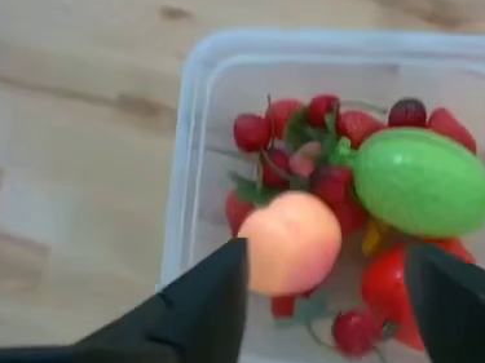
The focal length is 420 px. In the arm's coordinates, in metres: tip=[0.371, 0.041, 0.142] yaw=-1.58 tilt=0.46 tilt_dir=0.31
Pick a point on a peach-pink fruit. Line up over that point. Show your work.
Peach-pink fruit: at (290, 243)
Going straight down, the gripper lands at: (352, 235)
Gap right in the picture ~ -0.029 m
Gap up in the picture ~ -0.003 m
Picture right, in the arm's axes = (cos(yaw), sin(yaw)) = (cos(-1.58), sin(-1.58)) = (-0.009, -1.000)
Picture up, in the arm's axes = (-sin(yaw), cos(yaw)) = (1.000, -0.009)
Move = gap right * picture right + gap up * picture up = -0.029 * (-0.009, -1.000) + (-0.003) * (1.000, -0.009) = (-0.003, 0.029) m
Target = tip + move = (0.371, 0.041) + (-0.003, 0.029) = (0.368, 0.070) m
Length of the move = sqrt((-0.003)**2 + 0.029**2) = 0.029 m
Lined up already (within 0.02 m)? 0.029 >= 0.02, so no
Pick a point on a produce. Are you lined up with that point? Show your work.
Produce: at (422, 185)
Going straight down, the gripper lands at: (352, 235)
Gap right in the picture ~ 0.033 m
Gap up in the picture ~ 0.024 m
Picture right, in the arm's axes = (cos(yaw), sin(yaw)) = (cos(-1.58), sin(-1.58)) = (-0.009, -1.000)
Picture up, in the arm's axes = (-sin(yaw), cos(yaw)) = (1.000, -0.009)
Move = gap right * picture right + gap up * picture up = 0.033 * (-0.009, -1.000) + 0.024 * (1.000, -0.009) = (0.024, -0.033) m
Target = tip + move = (0.371, 0.041) + (0.024, -0.033) = (0.395, 0.008) m
Length of the move = sqrt(0.024**2 + (-0.033)**2) = 0.041 m
Lined up (within 0.02 m)? 0.041 >= 0.02, so no
